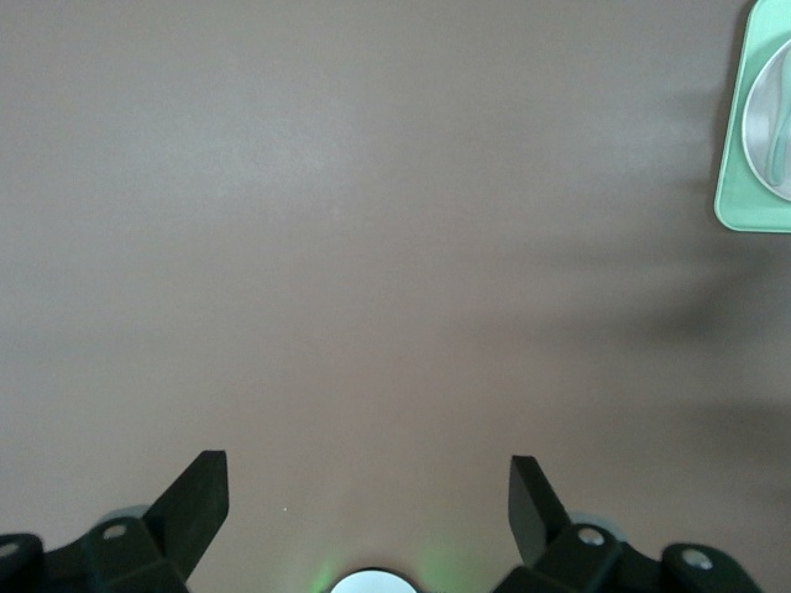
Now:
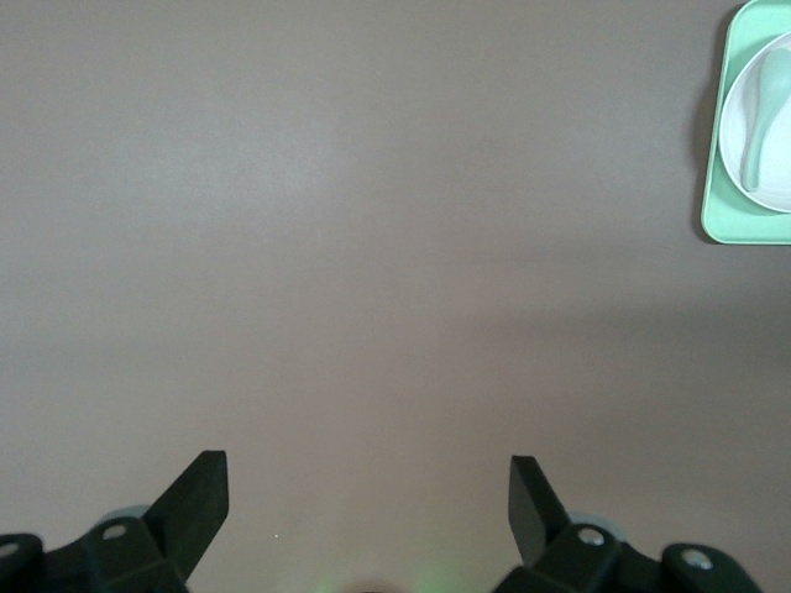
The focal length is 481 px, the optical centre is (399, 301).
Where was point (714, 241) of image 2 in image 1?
[726, 228]
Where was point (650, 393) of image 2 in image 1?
[658, 377]
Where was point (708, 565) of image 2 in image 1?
on the gripper
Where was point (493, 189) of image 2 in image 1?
[510, 171]
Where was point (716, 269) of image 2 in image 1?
[727, 256]
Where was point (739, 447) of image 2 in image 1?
[744, 433]
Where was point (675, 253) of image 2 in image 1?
[688, 239]
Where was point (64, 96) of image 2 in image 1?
[89, 68]
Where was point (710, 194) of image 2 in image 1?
[724, 181]
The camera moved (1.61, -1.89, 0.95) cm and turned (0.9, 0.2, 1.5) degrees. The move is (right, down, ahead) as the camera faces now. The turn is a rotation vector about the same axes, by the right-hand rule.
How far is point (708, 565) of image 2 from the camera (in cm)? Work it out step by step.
Same point in image 1: it moves with the camera, so can't triangulate
Depth by eye ≈ 9.5 cm
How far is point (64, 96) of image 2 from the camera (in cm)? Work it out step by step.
Same point in image 1: (89, 68)
Lens distortion: small
Without the rotation = (89, 68) rotated by (-0.9, -0.2, -1.5) degrees = (83, 85)
Parallax in x = 83 − 64 = 19 px
Pixels from centre = 83 − 399 = -316 px
Depth = (focal length × move right − pixels from centre × move ahead) / parallax = (481 × 1.61 − (-316) × 0.95) / 19 = (774.41 − (-300.2)) / 19 = 1074.61 / 19 = 56.6 cm
